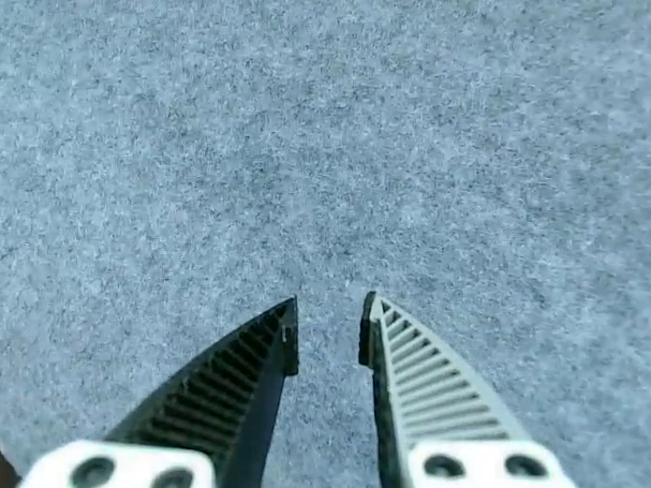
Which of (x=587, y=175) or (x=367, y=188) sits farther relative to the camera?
(x=367, y=188)

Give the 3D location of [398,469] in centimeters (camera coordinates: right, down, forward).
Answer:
(1.2, 3.6, 7.8)

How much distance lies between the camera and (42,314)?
22.7 cm

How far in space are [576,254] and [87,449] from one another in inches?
5.96

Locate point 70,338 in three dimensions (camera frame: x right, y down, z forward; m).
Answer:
(-0.116, 0.043, 0.220)

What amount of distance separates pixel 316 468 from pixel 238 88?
0.515ft

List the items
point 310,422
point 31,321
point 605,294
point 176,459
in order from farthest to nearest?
point 31,321
point 310,422
point 605,294
point 176,459

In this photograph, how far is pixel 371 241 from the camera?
184 mm

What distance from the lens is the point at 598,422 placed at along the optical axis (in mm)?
153

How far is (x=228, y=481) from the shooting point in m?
0.077

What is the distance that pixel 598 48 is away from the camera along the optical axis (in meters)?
0.169

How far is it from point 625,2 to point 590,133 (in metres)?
0.049

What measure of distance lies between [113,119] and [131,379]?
4.73 inches

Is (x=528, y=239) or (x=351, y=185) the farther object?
(x=351, y=185)

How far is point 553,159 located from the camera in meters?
0.169

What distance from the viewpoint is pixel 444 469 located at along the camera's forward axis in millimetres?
78

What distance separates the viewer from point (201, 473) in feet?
0.232

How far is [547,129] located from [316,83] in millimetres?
90

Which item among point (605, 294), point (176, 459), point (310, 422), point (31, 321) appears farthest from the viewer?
point (31, 321)

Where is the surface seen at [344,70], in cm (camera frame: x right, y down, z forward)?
(0.8, -7.1, 19.7)

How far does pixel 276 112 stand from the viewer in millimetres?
204

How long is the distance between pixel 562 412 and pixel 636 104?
0.105 meters

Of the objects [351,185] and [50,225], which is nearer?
[351,185]
